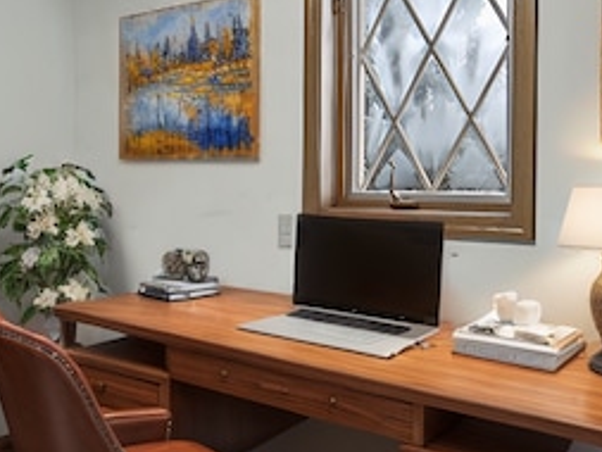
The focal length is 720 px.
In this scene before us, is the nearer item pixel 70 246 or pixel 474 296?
pixel 474 296

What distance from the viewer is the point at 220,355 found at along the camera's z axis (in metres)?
2.15

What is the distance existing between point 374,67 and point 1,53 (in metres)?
1.72

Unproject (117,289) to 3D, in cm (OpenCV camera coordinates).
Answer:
(-91, 31, 346)

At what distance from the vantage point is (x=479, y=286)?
2485 millimetres

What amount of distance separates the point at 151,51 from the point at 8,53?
0.70m

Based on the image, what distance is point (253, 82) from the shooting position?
2.88m

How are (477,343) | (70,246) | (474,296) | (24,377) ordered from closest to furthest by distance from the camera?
(24,377), (477,343), (474,296), (70,246)

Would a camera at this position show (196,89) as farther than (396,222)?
Yes

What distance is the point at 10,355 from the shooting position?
1.50 meters

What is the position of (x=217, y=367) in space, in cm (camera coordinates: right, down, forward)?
(-26, 42, 217)

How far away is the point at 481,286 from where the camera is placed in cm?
248

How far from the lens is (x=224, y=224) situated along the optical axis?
302 cm

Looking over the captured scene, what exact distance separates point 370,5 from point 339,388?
151 centimetres

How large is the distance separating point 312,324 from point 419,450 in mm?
602

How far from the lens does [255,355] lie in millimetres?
2046

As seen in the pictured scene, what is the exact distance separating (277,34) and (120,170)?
3.50ft

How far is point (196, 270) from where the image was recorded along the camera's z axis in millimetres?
2862

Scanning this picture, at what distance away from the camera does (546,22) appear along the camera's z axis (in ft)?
7.58

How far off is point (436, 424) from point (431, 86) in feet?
4.13

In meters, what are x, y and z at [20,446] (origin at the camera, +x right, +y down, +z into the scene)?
(-0.67, 0.53, 1.65)

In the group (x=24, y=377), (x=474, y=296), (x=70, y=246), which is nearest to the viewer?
(x=24, y=377)

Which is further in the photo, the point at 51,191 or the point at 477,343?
the point at 51,191
